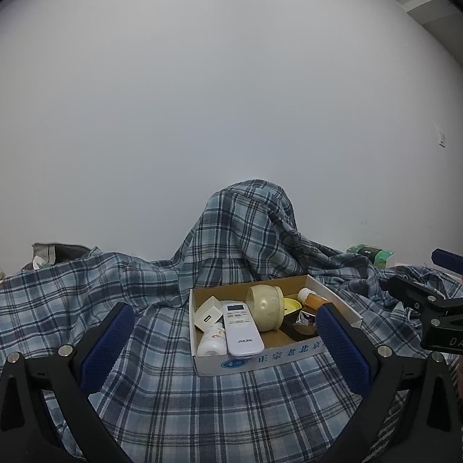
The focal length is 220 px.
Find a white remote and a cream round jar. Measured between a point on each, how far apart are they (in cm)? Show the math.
White remote: at (242, 329), depth ≈ 26.3 cm
Cream round jar: at (264, 308), depth ≈ 29.9 cm
Offset across the image ≈ 3.8 cm
Depth offset = 29.9 - 26.3 = 3.6 cm
Straight-line distance = sqrt(offset across the image^2 + depth offset^2) = sqrt(3.8^2 + 3.6^2) = 5.2 cm
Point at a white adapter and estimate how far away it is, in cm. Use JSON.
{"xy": [208, 313], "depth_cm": 32.3}
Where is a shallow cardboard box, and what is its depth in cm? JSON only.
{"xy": [261, 358], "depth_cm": 23.7}
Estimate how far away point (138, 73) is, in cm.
42.0
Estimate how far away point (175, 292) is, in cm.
41.1
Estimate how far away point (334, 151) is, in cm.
55.2
